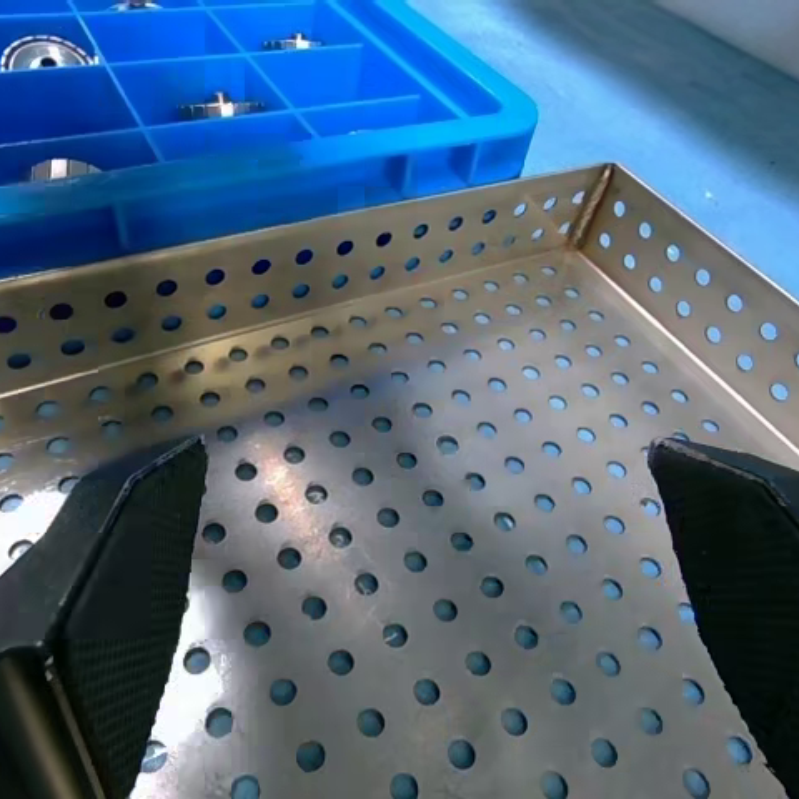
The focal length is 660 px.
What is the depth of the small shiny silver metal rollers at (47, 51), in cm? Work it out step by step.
Real span ≈ 3.0 cm
Edges: (4, 54), (82, 49)
Span in pixels = √((82 − 4)² + (54 − 49)²) = 78 px
Depth = focal length × real span ÷ span in pixels = 660 × 3.0 ÷ 78 = 25.4 cm
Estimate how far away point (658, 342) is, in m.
0.24
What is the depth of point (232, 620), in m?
0.16
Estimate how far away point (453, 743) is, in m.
0.14
